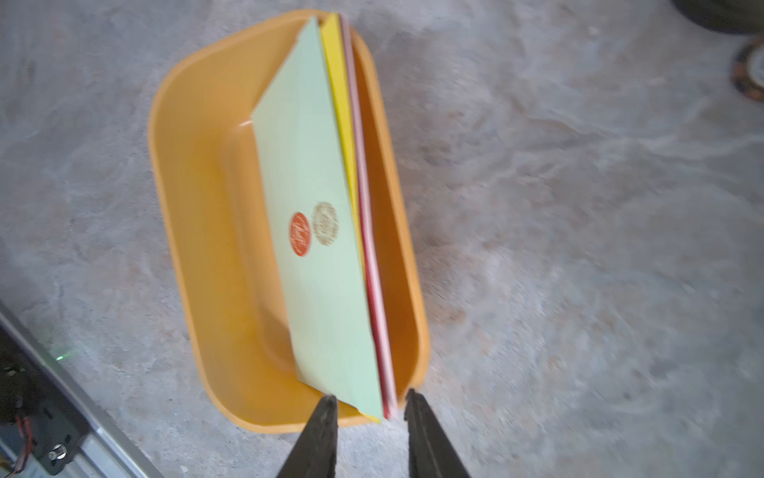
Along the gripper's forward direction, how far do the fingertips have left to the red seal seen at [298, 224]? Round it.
approximately 12 cm

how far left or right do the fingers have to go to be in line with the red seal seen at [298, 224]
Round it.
5 cm left

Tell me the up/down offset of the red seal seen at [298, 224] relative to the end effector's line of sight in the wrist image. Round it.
2 cm up

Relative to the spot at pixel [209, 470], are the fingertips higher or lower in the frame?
higher

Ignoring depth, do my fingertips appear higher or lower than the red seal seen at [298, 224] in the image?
lower

